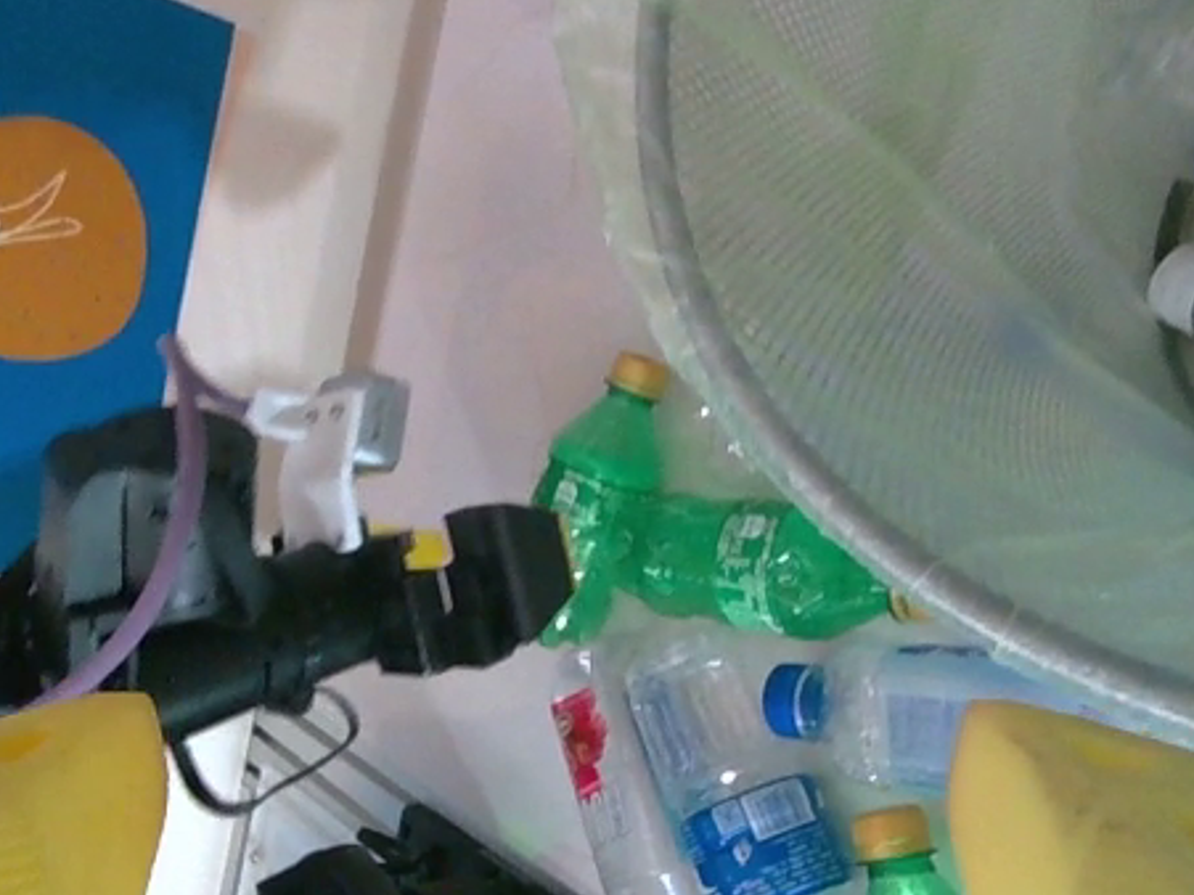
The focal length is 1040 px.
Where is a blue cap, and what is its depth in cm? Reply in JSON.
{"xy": [792, 700], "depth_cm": 44.4}
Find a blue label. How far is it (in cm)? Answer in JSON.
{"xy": [763, 851], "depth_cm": 42.5}
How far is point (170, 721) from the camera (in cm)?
37.2
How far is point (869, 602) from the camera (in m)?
0.433
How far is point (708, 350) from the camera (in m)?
0.196
